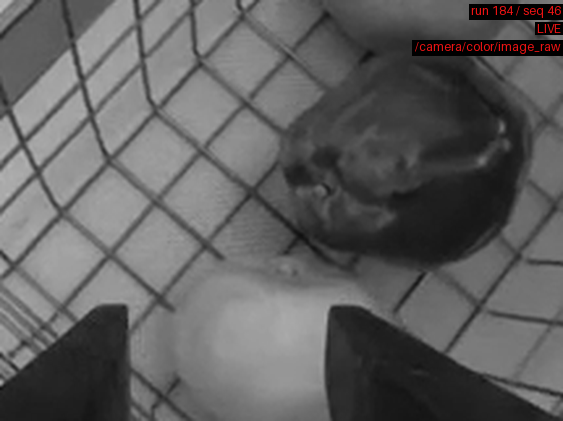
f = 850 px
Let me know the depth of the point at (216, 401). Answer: That's 0.28 m.
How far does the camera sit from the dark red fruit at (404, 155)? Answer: I'd say 0.28 m.
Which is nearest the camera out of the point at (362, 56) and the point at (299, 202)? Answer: Going with the point at (299, 202).
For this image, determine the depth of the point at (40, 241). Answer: About 0.32 m from the camera.
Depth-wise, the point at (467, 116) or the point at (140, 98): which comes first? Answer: The point at (467, 116), it seems.
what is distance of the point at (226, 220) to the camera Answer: Around 0.34 m.
